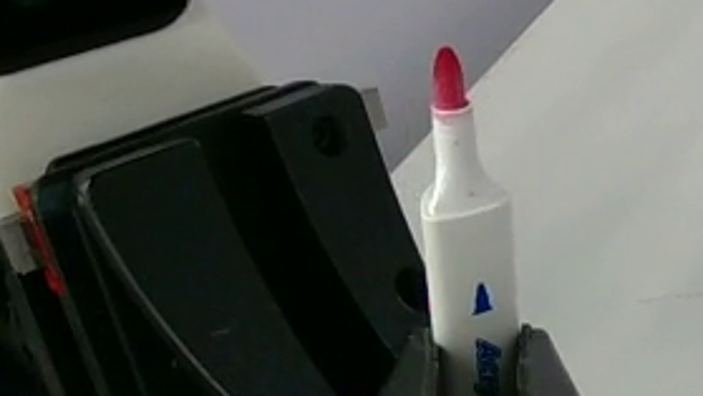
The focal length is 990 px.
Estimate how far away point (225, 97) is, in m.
0.194
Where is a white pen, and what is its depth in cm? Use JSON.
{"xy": [467, 235], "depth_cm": 13.0}
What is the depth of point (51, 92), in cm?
17.2
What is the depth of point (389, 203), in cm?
18.5
